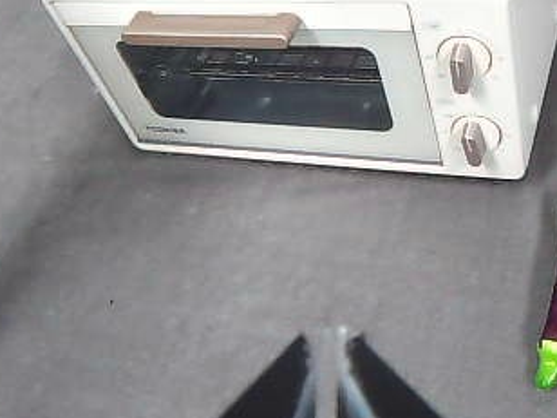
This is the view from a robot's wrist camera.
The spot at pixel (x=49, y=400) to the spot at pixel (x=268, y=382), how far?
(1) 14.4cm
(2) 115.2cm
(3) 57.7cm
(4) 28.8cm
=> (3)
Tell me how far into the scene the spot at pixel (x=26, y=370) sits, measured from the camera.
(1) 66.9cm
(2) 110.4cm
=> (1)
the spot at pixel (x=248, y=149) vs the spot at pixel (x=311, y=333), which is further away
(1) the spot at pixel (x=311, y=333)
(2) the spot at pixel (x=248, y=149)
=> (2)
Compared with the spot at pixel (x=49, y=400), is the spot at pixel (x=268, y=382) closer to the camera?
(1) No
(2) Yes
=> (2)
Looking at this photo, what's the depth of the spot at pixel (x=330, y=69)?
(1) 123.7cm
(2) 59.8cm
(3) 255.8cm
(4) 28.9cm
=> (2)
